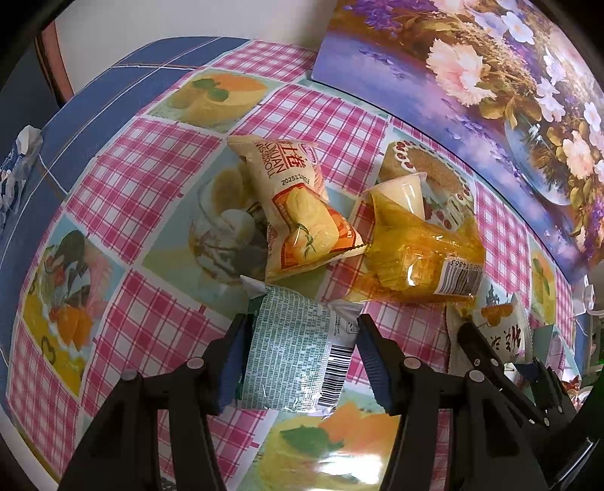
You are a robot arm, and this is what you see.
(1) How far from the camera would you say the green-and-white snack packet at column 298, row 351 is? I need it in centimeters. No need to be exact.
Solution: ~10 cm
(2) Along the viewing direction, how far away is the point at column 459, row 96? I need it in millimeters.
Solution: ~158 mm
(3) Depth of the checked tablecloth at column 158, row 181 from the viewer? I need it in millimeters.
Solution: ~148 mm
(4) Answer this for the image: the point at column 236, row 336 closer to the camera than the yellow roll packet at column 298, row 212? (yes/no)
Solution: yes
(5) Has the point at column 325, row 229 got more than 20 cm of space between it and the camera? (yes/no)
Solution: no
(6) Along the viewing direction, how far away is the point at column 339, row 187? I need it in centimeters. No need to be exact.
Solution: ~17 cm
